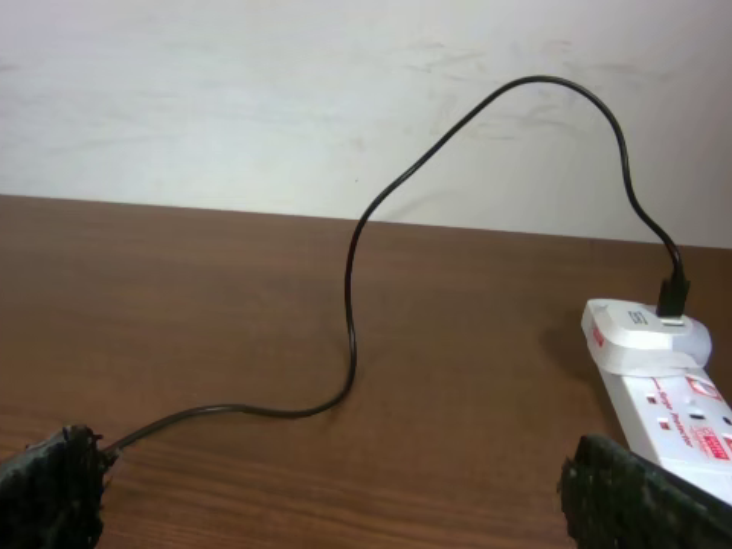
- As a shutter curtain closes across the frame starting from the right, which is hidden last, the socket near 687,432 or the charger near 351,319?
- The charger
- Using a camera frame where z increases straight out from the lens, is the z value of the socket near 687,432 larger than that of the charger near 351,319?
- No
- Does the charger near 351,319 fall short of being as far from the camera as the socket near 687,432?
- No
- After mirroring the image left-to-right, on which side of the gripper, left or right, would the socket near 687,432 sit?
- Left
